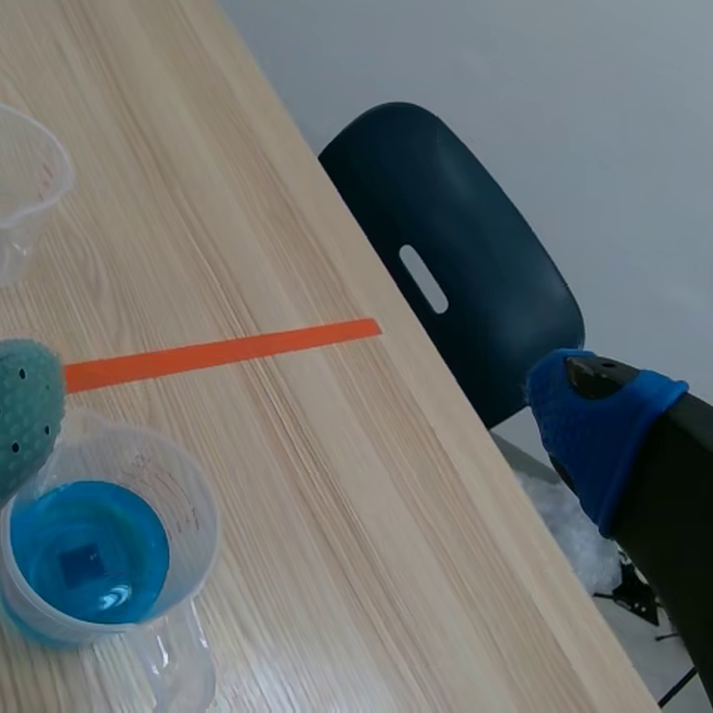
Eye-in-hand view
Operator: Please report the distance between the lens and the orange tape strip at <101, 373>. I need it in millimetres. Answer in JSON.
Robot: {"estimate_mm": 382}
